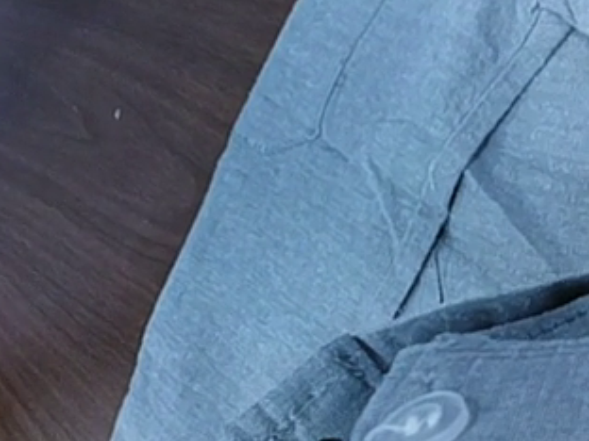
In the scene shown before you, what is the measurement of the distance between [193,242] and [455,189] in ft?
0.37

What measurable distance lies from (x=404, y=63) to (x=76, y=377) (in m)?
0.21

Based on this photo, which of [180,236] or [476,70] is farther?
[180,236]

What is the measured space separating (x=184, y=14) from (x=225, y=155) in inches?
3.64

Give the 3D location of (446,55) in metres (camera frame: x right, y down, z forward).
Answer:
(0.052, -0.056, 0.211)

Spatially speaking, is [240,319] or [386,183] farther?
[240,319]

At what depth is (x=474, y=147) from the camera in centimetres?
20.2

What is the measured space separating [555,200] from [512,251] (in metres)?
0.02

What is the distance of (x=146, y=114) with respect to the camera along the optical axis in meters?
0.30

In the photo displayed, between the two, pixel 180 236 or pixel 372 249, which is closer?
pixel 372 249

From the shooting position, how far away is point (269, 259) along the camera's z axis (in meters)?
0.24

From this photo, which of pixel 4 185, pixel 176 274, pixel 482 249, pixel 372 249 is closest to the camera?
pixel 482 249

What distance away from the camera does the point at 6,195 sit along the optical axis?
0.36 metres

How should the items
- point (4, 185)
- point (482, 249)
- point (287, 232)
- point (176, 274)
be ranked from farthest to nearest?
point (4, 185), point (176, 274), point (287, 232), point (482, 249)

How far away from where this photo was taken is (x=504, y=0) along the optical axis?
0.20 meters

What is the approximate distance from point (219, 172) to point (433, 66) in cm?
9.8

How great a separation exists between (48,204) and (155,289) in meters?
0.10

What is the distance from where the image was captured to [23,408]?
31.6cm

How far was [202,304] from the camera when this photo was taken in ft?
0.83

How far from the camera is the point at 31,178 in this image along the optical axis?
349 millimetres

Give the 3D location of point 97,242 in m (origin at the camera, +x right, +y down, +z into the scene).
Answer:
(-0.097, 0.012, 0.306)

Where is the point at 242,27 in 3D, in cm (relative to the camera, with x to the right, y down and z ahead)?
(-2.4, -8.8, 28.3)

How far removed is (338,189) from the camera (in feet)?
0.76
